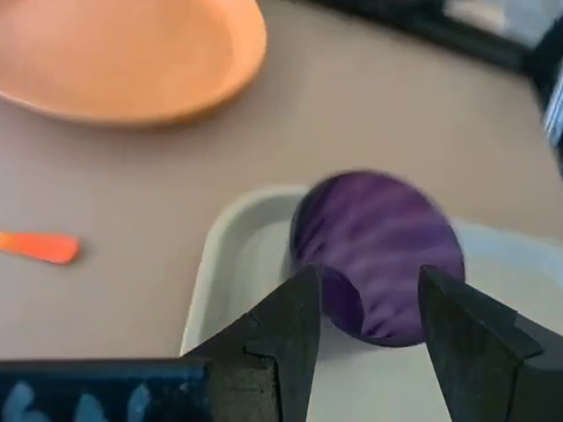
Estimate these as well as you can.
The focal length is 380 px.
Tell me which way, left or right, the TCP should go for the spoon located at (47, 246). Left
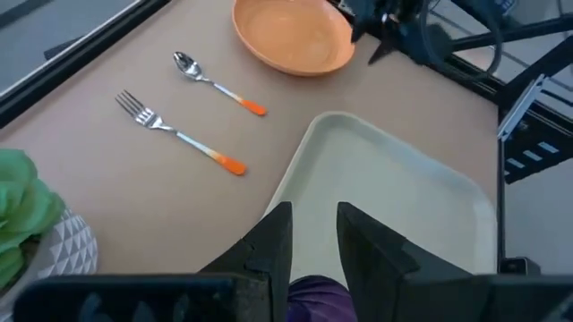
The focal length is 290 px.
Tell me which way, left or right, the TCP should go for the fork located at (144, 115). Left
